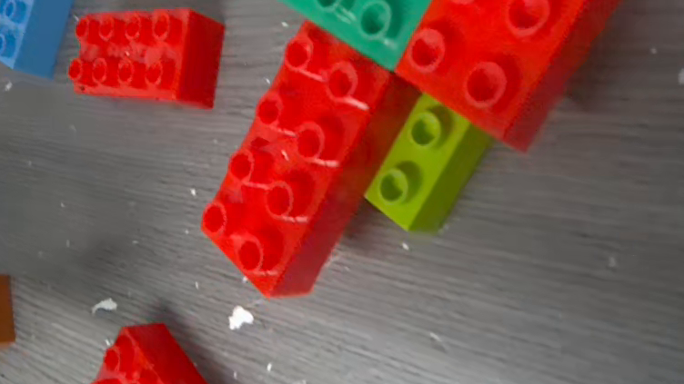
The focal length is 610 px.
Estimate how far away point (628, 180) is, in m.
0.151
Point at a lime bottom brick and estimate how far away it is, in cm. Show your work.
Position in the image: (439, 150)
Edges: (392, 147), (461, 189)
Span in the image = √((461 - 392)² + (189 - 147)²) = 81 px
Actual span ≈ 2.2 cm
Distance from the camera = focal length × actual span / span in the image = 610 × 2.2 / 81 = 16.6 cm
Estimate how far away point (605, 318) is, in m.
0.150
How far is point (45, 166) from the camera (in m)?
0.302
